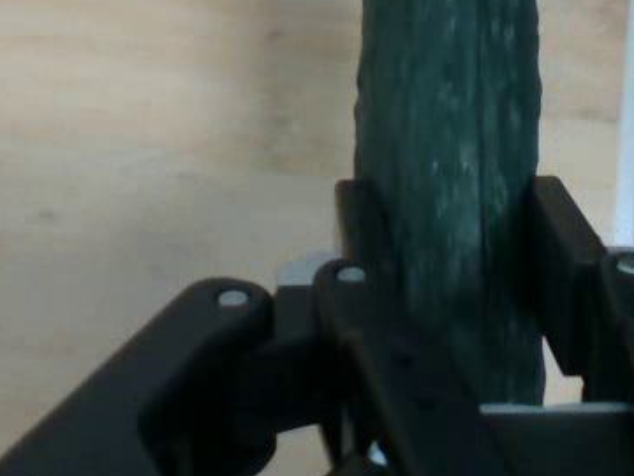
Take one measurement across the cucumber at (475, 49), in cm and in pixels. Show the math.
Physical size ≈ 3.2 cm
Opposite edges: (362, 48), (538, 50)
Apparent size = √((538 − 362)² + (50 − 48)²) = 176 px
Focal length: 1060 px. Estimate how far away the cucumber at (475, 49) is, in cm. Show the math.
Distance = focal length × physical size ÷ apparent size = 1060 × 3.2 ÷ 176 = 19.3 cm
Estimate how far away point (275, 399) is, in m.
0.14
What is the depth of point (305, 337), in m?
0.14
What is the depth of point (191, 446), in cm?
13.0
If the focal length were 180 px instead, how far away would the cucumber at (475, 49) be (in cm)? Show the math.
Distance = focal length × physical size ÷ apparent size = 180 × 3.2 ÷ 176 = 3.3 cm
